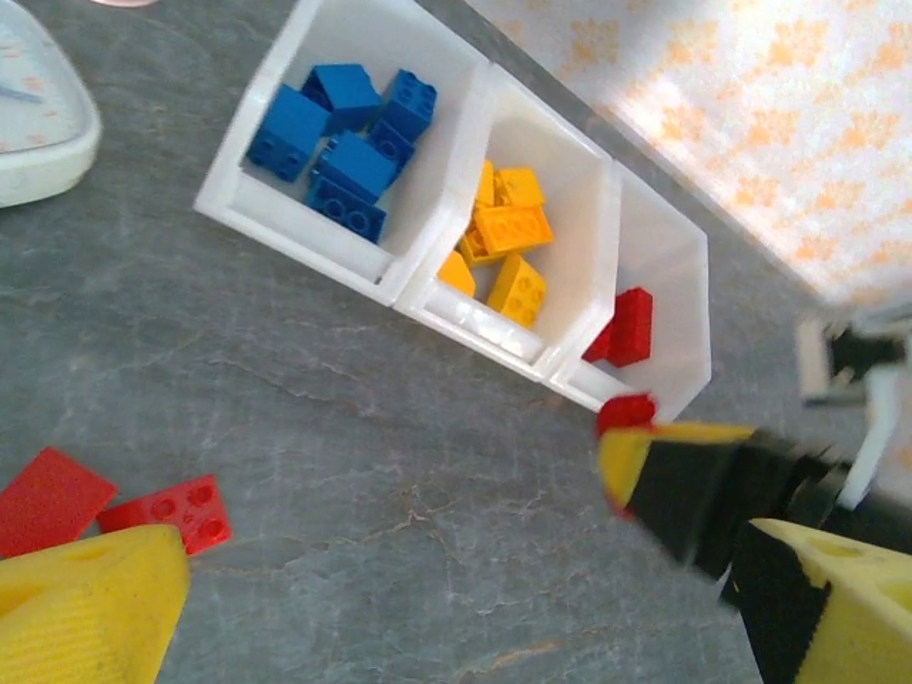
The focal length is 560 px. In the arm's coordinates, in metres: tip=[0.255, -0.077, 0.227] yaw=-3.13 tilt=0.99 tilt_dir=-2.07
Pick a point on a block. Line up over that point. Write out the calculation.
Block: at (52, 502)
Where the gripper would land: (183, 556)
Offset right in the picture ≈ -0.057 m
Offset up in the picture ≈ 0.020 m
Picture right, in the arm's axes = (cos(yaw), sin(yaw)) = (cos(-3.13), sin(-3.13)) = (-1.000, -0.012)
Picture up, in the arm's axes = (-sin(yaw), cos(yaw)) = (0.012, -1.000)
Move = offset right × picture right + offset up × picture up = -0.057 × (-1.000, -0.012) + 0.020 × (0.012, -1.000) = (0.057, -0.019) m
Goal = tip + move = (0.255, -0.077) + (0.057, -0.019) = (0.312, -0.096) m
Distance to move = √(0.057² + (-0.019)²) = 0.060 m
Lined up already (within 0.02 m)? 0.060 ≥ 0.02, so no
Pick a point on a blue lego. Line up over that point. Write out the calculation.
Blue lego: at (292, 127)
Where the gripper would land: (183, 556)
Offset right in the picture ≈ 0.017 m
Offset up in the picture ≈ 0.234 m
Picture right, in the arm's axes = (cos(yaw), sin(yaw)) = (cos(-3.13), sin(-3.13)) = (-1.000, -0.012)
Picture up, in the arm's axes = (-sin(yaw), cos(yaw)) = (0.012, -1.000)
Move = offset right × picture right + offset up × picture up = 0.017 × (-1.000, -0.012) + 0.234 × (0.012, -1.000) = (-0.014, -0.234) m
Goal = tip + move = (0.255, -0.077) + (-0.014, -0.234) = (0.241, -0.311) m
Distance to move = √((-0.014)² + (-0.234)²) = 0.234 m
Lined up already (within 0.02 m)? 0.234 ≥ 0.02, so no
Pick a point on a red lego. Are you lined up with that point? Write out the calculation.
Red lego: at (624, 341)
Where the gripper would land: (183, 556)
Offset right in the picture ≈ 0.310 m
Offset up in the picture ≈ 0.165 m
Picture right, in the arm's axes = (cos(yaw), sin(yaw)) = (cos(-3.13), sin(-3.13)) = (-1.000, -0.012)
Picture up, in the arm's axes = (-sin(yaw), cos(yaw)) = (0.012, -1.000)
Move = offset right × picture right + offset up × picture up = 0.310 × (-1.000, -0.012) + 0.165 × (0.012, -1.000) = (-0.308, -0.169) m
Goal = tip + move = (0.255, -0.077) + (-0.308, -0.169) = (-0.053, -0.246) m
Distance to move = √((-0.308)² + (-0.169)²) = 0.351 m
Lined up (within 0.02 m)? 0.351 ≥ 0.02, so no
